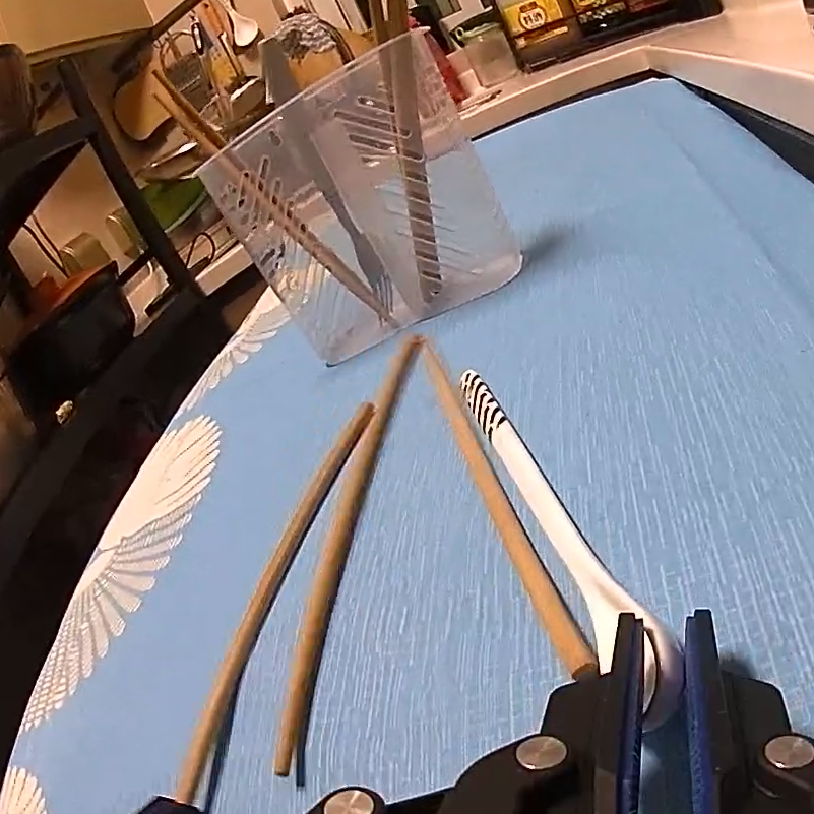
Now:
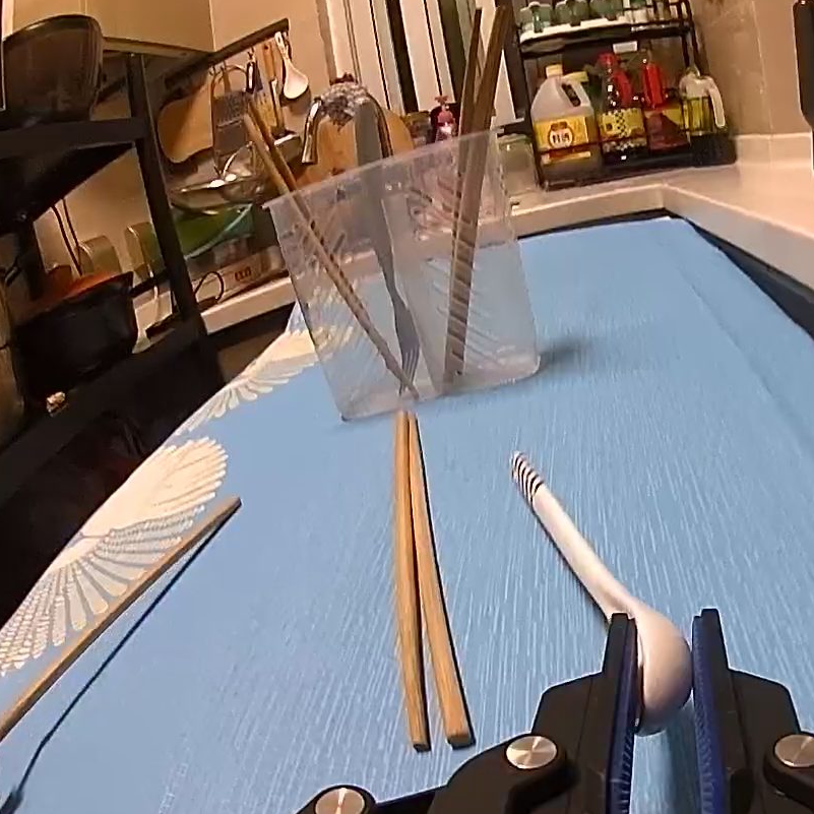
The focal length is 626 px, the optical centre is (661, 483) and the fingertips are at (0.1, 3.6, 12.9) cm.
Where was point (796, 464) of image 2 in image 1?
[808, 355]
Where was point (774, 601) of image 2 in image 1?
[787, 544]
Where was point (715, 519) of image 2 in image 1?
[715, 438]
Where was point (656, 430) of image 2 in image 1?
[644, 329]
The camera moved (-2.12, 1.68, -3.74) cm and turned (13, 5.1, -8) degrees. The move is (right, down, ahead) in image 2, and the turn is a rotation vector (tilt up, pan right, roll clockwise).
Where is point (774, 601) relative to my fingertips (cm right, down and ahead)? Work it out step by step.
Match in image 1: (787, 544)
Lens distortion: small
With the camera's turn undone = (787, 544) rotated by (-13, -5.1, 8) degrees = (715, 705)
Disparity in y = 705 - 601 = 104 px
Pixels from centre = 705 - 483 = 222 px
Depth = (focal length * move down - pixels from centre * move ahead) / disparity = (626 * 1.68 - 222 * (-3.74)) / 104 = (1051.68 - (-830.28)) / 104 = 1881.96 / 104 = 18.1 cm
Right of the camera ≈ 3.4 cm
Down from the camera ≈ 3.5 cm
From the fingertips = (right, down, depth) - fingertips = (3.4, 3.5, 18.1) - (0.1, 3.6, 12.9) = (3.3, -0.1, 5.2) cm
Between the fingers? no
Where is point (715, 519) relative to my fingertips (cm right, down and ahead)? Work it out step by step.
Match in image 1: (715, 438)
Lens distortion: small
With the camera's turn undone = (715, 438) rotated by (-13, -5.1, 8) degrees = (655, 585)
Disparity in y = 585 - 519 = 66 px
Pixels from centre = 585 - 483 = 102 px
Depth = (focal length * move down - pixels from centre * move ahead) / disparity = (626 * 1.68 - 102 * (-3.74)) / 66 = (1051.68 - (-381.48)) / 66 = 1433.16 / 66 = 21.7 cm
Right of the camera = (x - centre x) * depth / focal length = (715 - 661) * 21.7 / 626 = 1.9 cm
Down from the camera = (y - centre y) * depth / focal length = (519 - 483) * 21.7 / 626 = 1.2 cm
From the fingertips = (right, down, depth) - fingertips = (1.9, 1.2, 21.7) - (0.1, 3.6, 12.9) = (1.8, -2.4, 8.8) cm
Between the fingers? no
